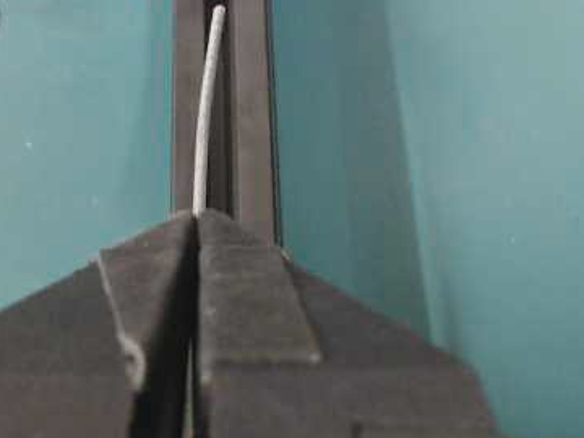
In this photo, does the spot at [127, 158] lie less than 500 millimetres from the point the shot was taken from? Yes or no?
Yes
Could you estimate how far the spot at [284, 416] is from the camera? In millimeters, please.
78 millimetres.
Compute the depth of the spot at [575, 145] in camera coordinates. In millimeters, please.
I'd say 239 millimetres.
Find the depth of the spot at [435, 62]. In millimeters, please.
253 millimetres.
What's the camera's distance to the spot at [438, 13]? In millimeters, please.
I'd estimate 260 millimetres.
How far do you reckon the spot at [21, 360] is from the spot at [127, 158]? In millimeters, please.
I'd say 165 millimetres.
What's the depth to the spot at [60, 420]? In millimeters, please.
About 75 millimetres.
